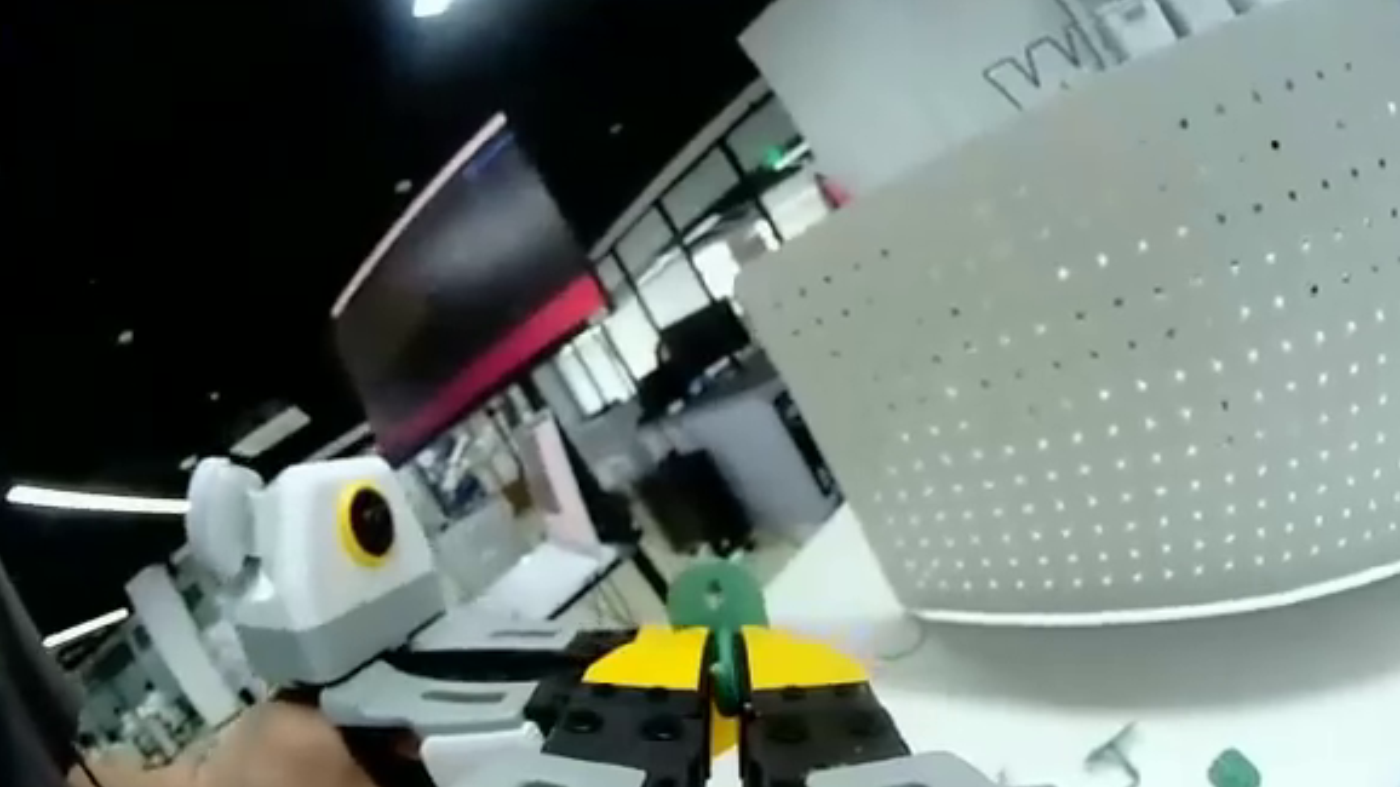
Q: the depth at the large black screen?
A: 67.2 cm.
